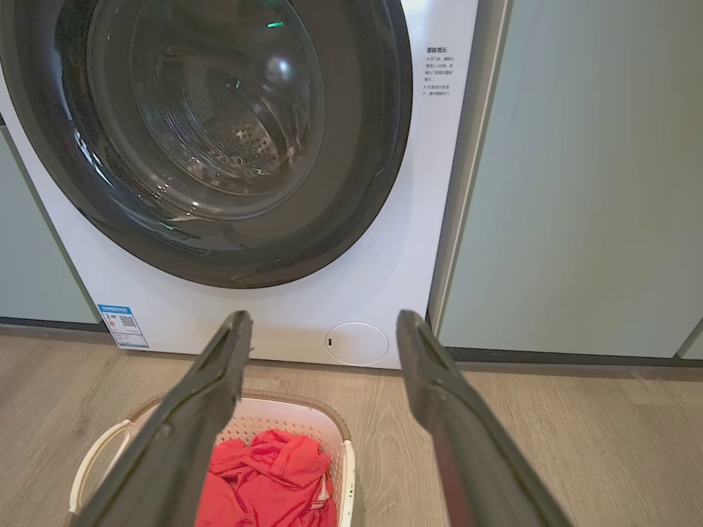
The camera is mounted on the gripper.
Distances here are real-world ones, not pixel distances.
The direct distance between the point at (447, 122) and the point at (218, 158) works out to 303 mm.
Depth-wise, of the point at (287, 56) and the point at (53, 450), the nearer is the point at (287, 56).
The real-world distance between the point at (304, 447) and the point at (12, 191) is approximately 588 mm.
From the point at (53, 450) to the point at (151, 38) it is 652 mm.
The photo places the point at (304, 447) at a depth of 473 mm.
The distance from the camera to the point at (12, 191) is 509 mm.
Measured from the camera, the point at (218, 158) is 489 mm away.
